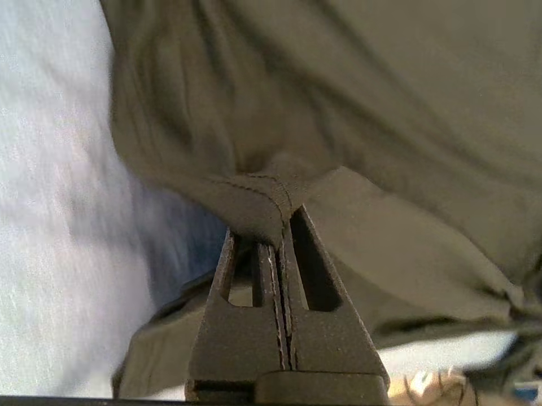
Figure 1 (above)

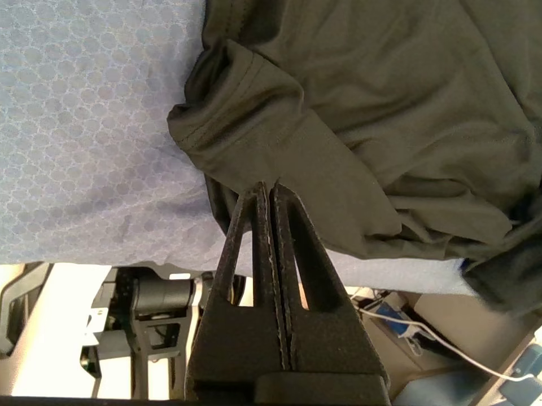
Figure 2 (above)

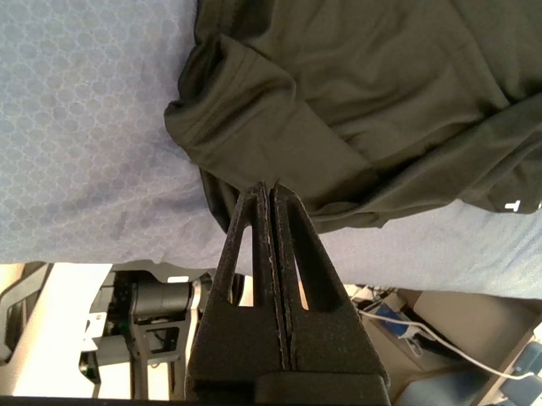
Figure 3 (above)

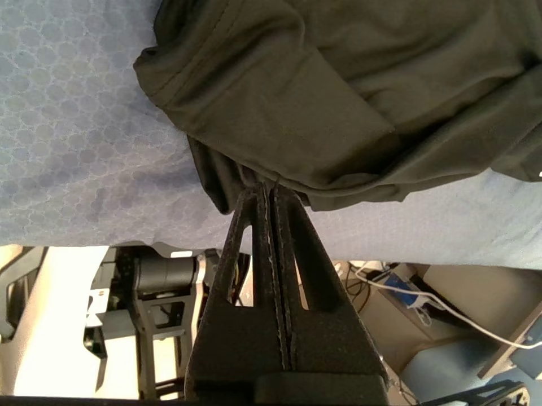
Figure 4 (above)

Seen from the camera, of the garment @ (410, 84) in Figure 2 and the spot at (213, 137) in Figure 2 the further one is the garment @ (410, 84) in Figure 2.
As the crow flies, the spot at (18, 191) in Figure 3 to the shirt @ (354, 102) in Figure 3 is 20.6 centimetres.
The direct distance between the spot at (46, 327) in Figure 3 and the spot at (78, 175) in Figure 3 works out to 55.1 centimetres.
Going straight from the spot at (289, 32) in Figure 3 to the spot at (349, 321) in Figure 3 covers 16.7 centimetres.
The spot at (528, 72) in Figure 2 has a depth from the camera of 30.0 centimetres.
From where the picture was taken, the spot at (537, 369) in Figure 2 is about 113.6 centimetres away.
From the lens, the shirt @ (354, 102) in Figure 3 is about 24.7 centimetres away.
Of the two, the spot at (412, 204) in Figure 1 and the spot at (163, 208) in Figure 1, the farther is the spot at (412, 204) in Figure 1.
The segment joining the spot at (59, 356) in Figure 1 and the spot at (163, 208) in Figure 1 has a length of 10.7 centimetres.
